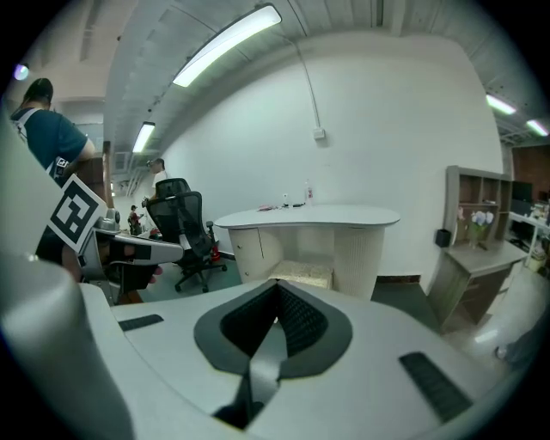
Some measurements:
Q1. Estimate the distance between the camera and the point at <368, 187>. I need it in inches.
A1. Approx. 32.9 inches.

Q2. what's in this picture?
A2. A fisheye view from a gripper camera of an office-like room with a white-topped desk against a white wall, a black office chair and a few people on the left.

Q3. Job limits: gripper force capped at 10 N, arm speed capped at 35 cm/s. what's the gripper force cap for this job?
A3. 10 N

Q4. Given 62 inches, is the point at <289, 170> nearer the camera than that? Yes or no?
A4. Yes.

Q5. From the camera's point of view, which is nearer: the table near <318, 216> or the point at <222, 191>?
A5. The table near <318, 216>.

Q6. Checking: how far is the point near <302, 271> from my camera right now (inches)?
A6. Approx. 28.6 inches.

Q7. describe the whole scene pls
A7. The gripper's pale body with black ribbed parts fills the bottom of a fisheye view of a bright room. A pale desk with a few small items on it stands by a white wall, with a black office chair to its left and a wooden desk with shelves and flowers to its right. A few people are on the left side, and long ceiling lights are on overhead.

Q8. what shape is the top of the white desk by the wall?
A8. It's elongated with rounded, curved ends.

